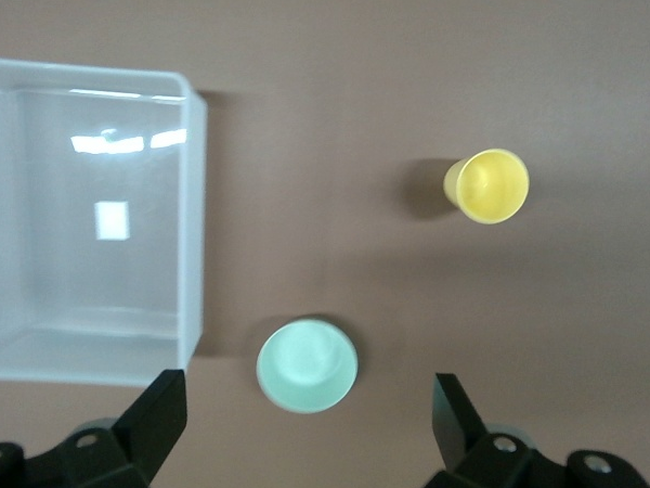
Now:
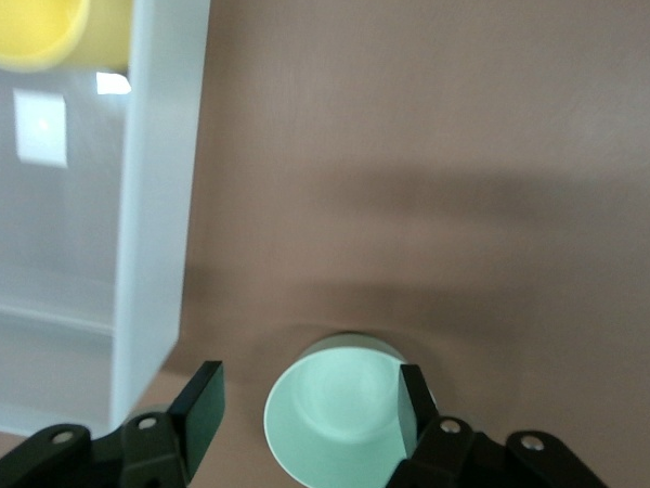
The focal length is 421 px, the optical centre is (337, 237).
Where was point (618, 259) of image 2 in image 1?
[445, 257]
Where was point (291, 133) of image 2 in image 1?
[257, 208]
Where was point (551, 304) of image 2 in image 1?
[414, 286]
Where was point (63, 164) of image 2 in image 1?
[126, 238]
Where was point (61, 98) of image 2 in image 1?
[124, 202]
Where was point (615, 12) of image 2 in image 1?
[417, 131]
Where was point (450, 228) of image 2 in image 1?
[350, 250]
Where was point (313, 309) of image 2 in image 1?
[280, 306]
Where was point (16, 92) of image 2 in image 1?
[96, 204]
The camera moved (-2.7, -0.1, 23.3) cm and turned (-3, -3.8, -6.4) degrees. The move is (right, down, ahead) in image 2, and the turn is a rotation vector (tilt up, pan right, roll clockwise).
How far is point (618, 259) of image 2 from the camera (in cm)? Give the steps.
In image 1: (445, 257)
Lens distortion: small
Without the rotation = (445, 257) rotated by (3, 3.8, 6.4) degrees = (473, 249)
Parallax in x = 473 - 618 = -145 px
Pixels from centre = 473 - 337 = 136 px
Depth = (focal length * move right - pixels from centre * move ahead) / parallax = (421 * (-2.7) - 136 * 23.3) / (-145) = (-1136.7 - 3168.8) / (-145) = -4305.5 / (-145) = 29.7 cm
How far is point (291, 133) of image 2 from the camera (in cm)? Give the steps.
In image 1: (257, 208)
Lens distortion: small
Without the rotation = (257, 208) rotated by (3, 3.8, 6.4) degrees = (290, 179)
Parallax in y = 179 - 133 = 46 px
Pixels from centre = 179 - 237 = -58 px
Depth = (focal length * move down - pixels from centre * move ahead) / parallax = (421 * (-0.1) - (-58) * 23.3) / 46 = (-42.1 - (-1351.4)) / 46 = 1309.3 / 46 = 28.5 cm
